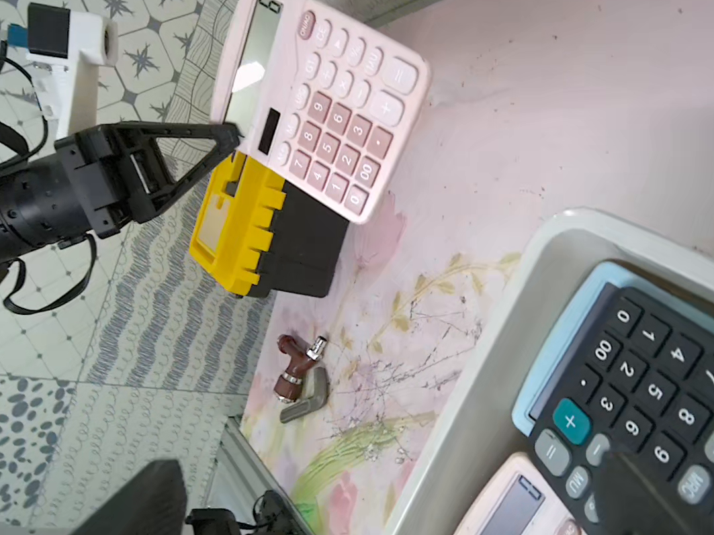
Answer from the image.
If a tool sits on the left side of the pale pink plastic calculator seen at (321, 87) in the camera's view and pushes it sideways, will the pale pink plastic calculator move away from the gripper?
no
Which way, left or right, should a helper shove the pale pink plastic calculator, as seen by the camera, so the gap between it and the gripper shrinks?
right
